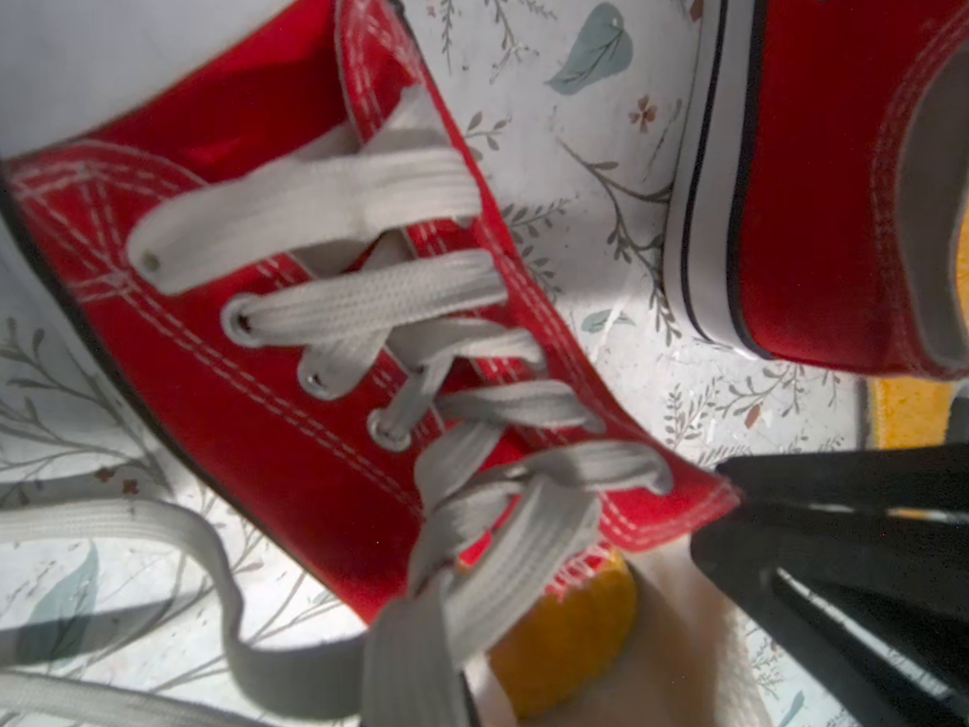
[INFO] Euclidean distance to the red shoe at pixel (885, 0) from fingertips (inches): 6.9
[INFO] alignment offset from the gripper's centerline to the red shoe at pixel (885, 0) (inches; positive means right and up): [4.5, 4.0]
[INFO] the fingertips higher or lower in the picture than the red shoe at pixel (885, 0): lower
